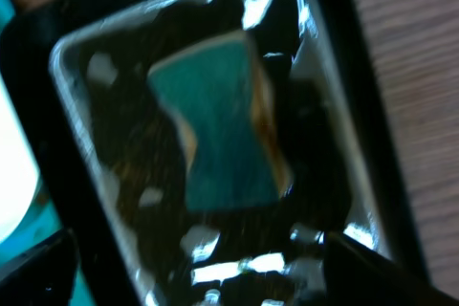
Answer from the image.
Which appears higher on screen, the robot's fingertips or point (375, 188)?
Point (375, 188).
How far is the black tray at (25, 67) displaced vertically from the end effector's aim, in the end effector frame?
Up 2.9 centimeters.
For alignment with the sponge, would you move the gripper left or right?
Right.
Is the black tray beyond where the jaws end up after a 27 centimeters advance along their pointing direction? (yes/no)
No.
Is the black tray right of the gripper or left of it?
Left.
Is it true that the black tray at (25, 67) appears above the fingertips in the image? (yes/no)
Yes.
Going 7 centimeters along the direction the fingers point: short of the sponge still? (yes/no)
Yes.
